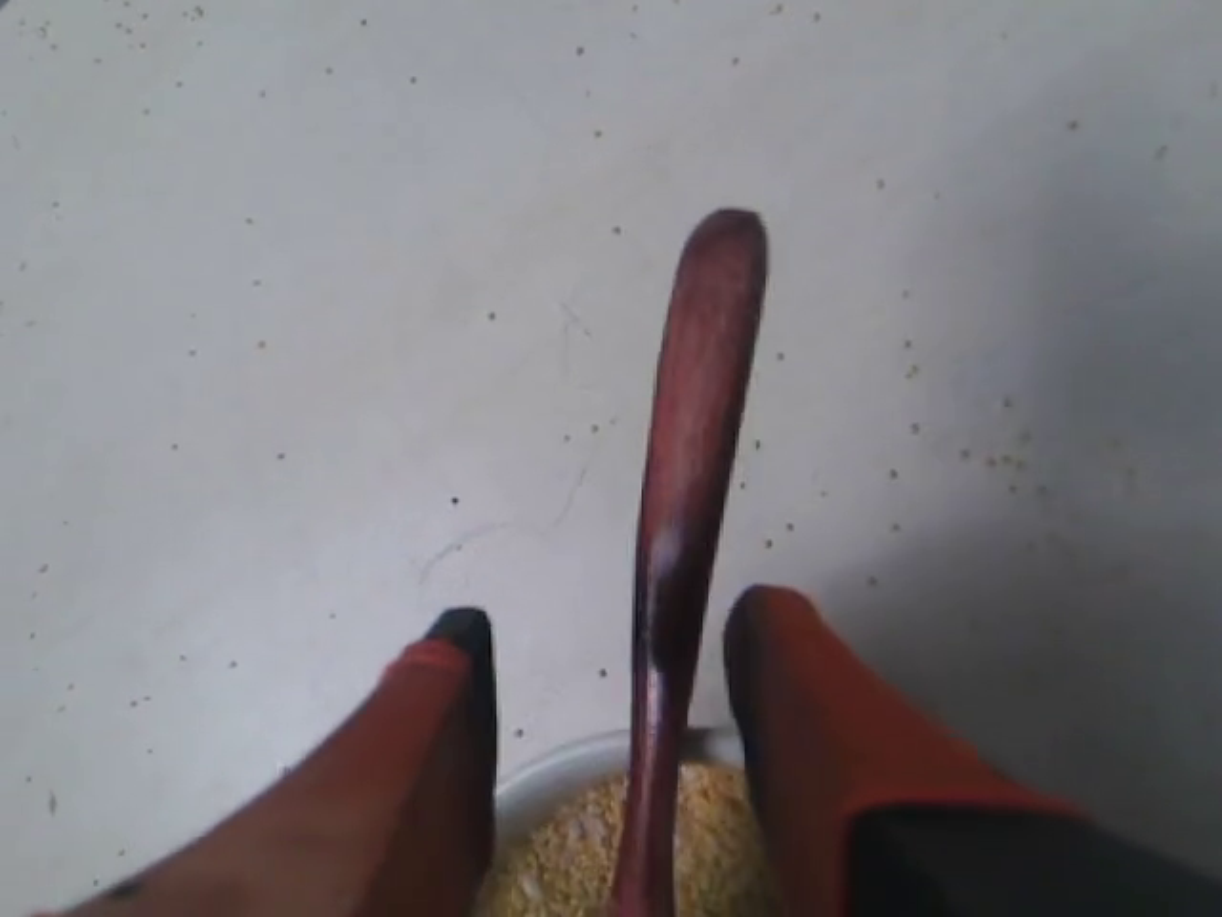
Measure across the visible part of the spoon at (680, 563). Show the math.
Actual size ≈ 1.1 cm
Edge pixels: (635, 557), (711, 568)
Size in pixels = √((711 − 635)² + (568 − 557)²) = 77 px
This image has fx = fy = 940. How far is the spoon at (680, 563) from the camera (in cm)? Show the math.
Distance from the camera = focal length × actual size / size in pixels = 940 × 1.1 / 77 = 13.4 cm
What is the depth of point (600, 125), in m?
0.211
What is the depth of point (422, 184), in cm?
23.0
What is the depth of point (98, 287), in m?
0.275
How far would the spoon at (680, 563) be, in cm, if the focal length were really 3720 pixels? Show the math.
Distance from the camera = focal length × actual size / size in pixels = 3720 × 1.1 / 77 = 53.1 cm
